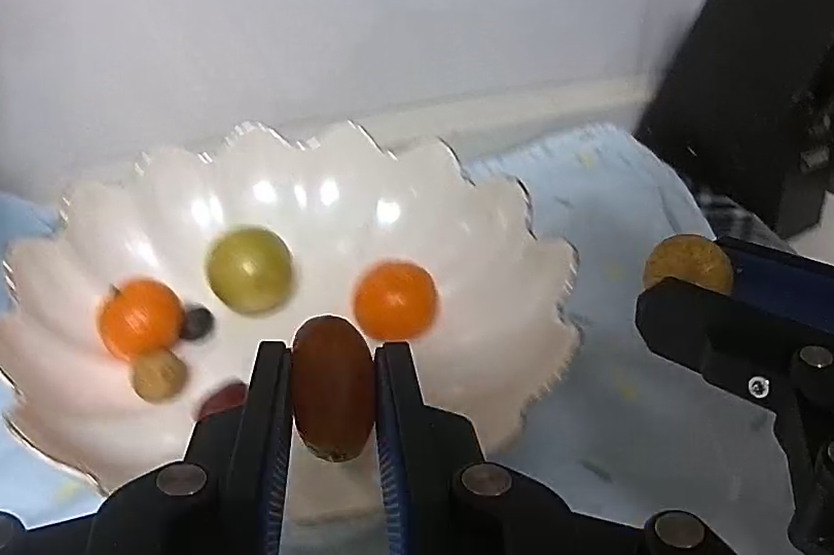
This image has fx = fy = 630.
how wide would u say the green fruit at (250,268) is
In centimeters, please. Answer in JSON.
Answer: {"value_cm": 4.6}
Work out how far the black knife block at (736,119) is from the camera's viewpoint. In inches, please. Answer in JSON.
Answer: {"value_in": 15.6}
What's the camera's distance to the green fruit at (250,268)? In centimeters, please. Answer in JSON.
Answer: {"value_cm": 33.4}
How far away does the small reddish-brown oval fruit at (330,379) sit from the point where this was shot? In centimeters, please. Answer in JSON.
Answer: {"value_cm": 11.7}
